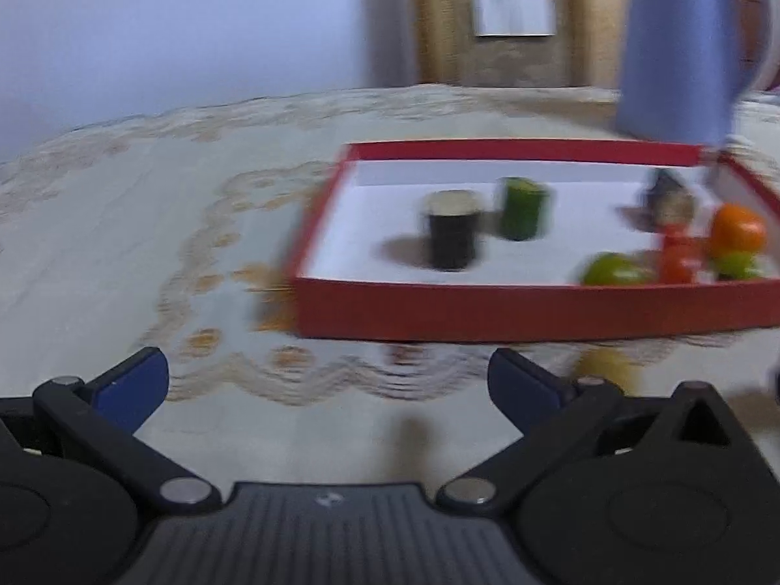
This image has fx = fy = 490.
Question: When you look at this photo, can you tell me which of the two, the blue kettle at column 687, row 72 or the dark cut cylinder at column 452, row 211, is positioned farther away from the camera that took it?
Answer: The blue kettle

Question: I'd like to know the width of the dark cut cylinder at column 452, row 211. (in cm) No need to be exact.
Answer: 3 centimeters

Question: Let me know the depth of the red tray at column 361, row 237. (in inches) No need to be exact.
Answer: 12 inches

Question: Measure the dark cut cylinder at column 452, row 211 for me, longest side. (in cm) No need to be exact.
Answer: 4 centimeters

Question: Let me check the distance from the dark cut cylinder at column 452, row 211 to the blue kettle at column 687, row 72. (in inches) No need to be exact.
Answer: 14 inches

